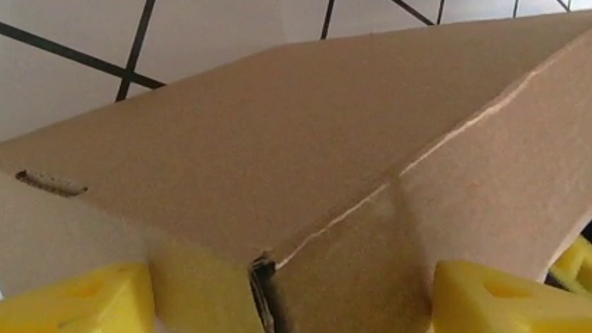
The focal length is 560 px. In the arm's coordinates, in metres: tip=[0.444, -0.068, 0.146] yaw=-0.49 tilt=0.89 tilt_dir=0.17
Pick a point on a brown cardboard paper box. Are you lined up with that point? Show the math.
Brown cardboard paper box: at (293, 186)
Where the gripper would land if it went straight down: (288, 287)
Offset right in the image ≈ 0.001 m
Offset up in the image ≈ 0.017 m
Image right, in the arm's axes = (cos(yaw), sin(yaw)) = (cos(-0.49), sin(-0.49)) = (0.882, -0.471)
Image up, in the arm's axes = (-sin(yaw), cos(yaw)) = (0.471, 0.882)
Move = offset right * image right + offset up * image up = 0.001 * (0.882, -0.471) + 0.017 * (0.471, 0.882) = (0.009, 0.015) m
New position = tip + move = (0.444, -0.068) + (0.009, 0.015) = (0.453, -0.053) m
Length of the move = sqrt(0.009^2 + 0.015^2) = 0.017 m
Lined up (within 0.02 m)? 0.017 < 0.02, so yes
